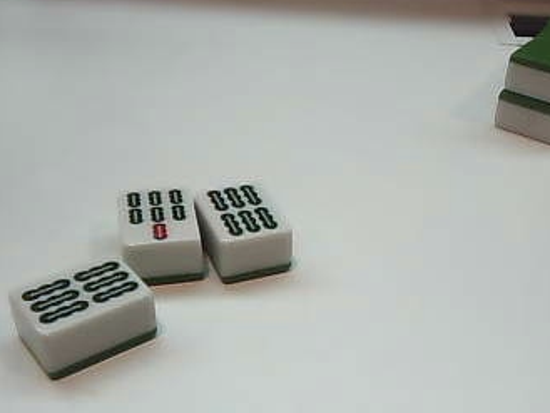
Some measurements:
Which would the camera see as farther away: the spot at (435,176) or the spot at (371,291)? spot at (435,176)
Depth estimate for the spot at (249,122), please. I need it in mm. 452
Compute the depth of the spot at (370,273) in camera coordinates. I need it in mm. 332
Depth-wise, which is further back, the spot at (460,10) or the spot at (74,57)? spot at (460,10)
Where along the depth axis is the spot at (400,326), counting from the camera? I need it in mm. 302
